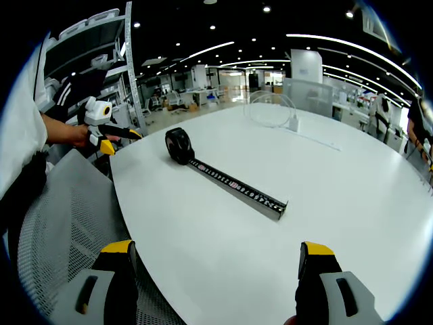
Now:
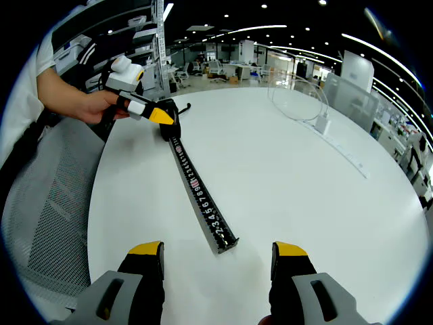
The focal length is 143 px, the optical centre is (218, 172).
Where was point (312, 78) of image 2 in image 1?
[265, 85]
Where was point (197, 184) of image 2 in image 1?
[237, 185]
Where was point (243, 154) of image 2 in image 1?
[253, 158]
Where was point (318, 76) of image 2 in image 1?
[271, 82]
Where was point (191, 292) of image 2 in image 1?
[280, 252]
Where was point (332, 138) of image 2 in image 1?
[305, 132]
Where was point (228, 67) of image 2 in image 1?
[185, 95]
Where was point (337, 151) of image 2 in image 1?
[312, 139]
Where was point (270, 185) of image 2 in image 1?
[282, 172]
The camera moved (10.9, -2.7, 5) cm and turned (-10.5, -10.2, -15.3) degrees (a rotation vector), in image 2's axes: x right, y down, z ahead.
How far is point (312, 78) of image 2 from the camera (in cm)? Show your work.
In image 1: (265, 85)
Lens distortion: too large to triangulate
Estimated depth ≈ 380.9 cm
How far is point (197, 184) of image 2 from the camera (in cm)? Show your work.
In image 1: (237, 185)
Lens distortion: small
With the camera's turn undone = (237, 185) rotated by (10.5, 10.2, 15.3) degrees = (263, 167)
Shift in x = 263 - 197 = 66 px
Pixels from centre = 263 - 218 = 45 px
Depth = (focal length * move right - pixels from centre * move ahead) / shift = (143 * 10.9 - 45 * 5) / 66 = (1558.7 - 225) / 66 = 1333.7 / 66 = 20.2 cm
